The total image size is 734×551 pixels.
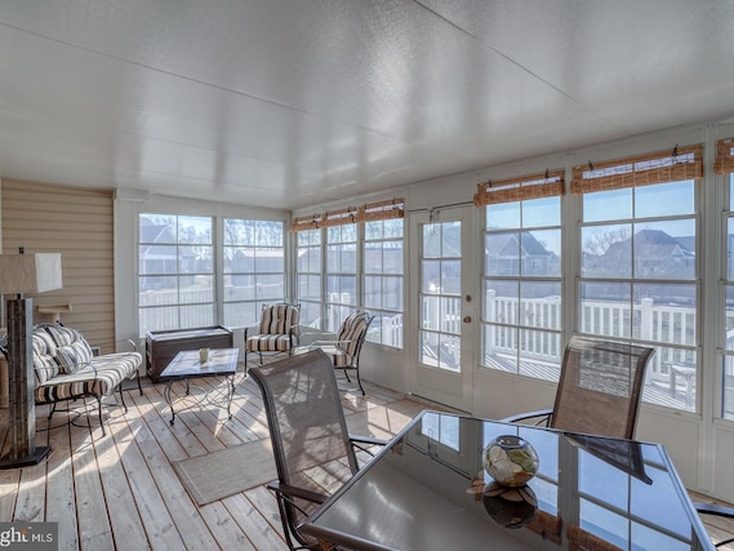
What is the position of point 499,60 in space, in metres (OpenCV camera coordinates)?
(0.60, -0.97, 1.77)

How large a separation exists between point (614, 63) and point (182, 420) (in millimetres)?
4326

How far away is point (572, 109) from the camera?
233 centimetres

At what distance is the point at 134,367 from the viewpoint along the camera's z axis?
4.38 m

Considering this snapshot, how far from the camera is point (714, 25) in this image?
147 centimetres

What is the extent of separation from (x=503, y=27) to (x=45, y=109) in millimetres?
2597

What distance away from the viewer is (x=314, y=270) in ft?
20.9

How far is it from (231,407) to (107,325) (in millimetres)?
2196

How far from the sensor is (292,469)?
1.50 metres

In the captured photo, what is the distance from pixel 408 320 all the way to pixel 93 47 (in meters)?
3.66

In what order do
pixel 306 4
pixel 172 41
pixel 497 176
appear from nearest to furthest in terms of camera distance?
1. pixel 306 4
2. pixel 172 41
3. pixel 497 176

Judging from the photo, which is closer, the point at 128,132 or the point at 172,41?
the point at 172,41

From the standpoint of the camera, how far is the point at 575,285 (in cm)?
316

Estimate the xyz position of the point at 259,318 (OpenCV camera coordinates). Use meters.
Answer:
(-1.73, 0.69, 6.55)

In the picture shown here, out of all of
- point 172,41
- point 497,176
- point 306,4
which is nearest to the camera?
point 306,4

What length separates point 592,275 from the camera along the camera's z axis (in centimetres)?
307

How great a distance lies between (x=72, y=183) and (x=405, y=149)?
4058 millimetres

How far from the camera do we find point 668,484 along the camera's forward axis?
1.37m

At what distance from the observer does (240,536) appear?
87.3 inches

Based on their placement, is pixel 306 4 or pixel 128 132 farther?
pixel 128 132

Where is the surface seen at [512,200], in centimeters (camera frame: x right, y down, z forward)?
(131, -67, 353)

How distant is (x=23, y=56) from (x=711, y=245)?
152 inches

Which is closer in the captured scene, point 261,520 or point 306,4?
point 306,4
